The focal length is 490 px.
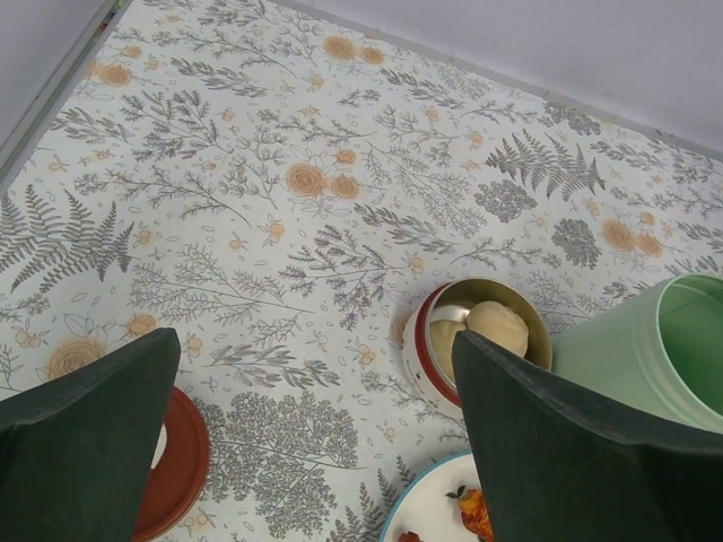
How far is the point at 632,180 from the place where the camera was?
61.8cm

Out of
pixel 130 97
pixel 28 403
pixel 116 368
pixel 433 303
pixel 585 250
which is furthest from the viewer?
pixel 585 250

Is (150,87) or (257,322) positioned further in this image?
(150,87)

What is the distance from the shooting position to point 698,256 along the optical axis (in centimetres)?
58.9

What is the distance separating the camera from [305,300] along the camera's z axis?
0.43 meters

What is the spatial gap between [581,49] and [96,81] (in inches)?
22.04

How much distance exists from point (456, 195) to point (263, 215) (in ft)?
0.69

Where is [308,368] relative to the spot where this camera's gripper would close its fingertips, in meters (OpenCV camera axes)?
(-0.030, 0.061, 0.252)

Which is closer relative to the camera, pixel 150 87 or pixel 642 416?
pixel 642 416

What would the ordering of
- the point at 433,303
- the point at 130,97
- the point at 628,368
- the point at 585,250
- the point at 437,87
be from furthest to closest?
the point at 437,87, the point at 585,250, the point at 130,97, the point at 433,303, the point at 628,368

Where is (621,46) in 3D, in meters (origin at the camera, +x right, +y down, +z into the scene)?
(0.310, -0.268, 0.605)

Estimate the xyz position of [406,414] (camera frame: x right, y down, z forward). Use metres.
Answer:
(0.036, 0.120, 0.408)

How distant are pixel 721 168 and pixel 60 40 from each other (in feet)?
2.70

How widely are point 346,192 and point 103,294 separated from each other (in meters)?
0.24

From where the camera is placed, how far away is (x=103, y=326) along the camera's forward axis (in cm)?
36.8

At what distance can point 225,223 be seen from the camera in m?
0.44

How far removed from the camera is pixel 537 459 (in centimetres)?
9.4

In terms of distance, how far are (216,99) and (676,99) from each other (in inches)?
22.85

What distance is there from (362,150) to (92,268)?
0.29m

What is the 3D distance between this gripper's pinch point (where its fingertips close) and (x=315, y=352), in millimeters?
266

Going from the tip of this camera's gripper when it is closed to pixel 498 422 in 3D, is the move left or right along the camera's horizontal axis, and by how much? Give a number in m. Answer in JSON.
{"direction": "right", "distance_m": 0.045}

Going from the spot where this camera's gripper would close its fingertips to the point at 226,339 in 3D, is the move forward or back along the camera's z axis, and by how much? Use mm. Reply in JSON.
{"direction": "forward", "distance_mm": 244}

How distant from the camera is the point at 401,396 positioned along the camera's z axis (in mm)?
413

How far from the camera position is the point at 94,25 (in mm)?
519

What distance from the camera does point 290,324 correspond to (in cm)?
41.3

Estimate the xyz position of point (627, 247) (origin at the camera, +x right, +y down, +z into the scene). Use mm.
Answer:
(295, -26, 563)

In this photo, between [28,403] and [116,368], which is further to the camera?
[116,368]
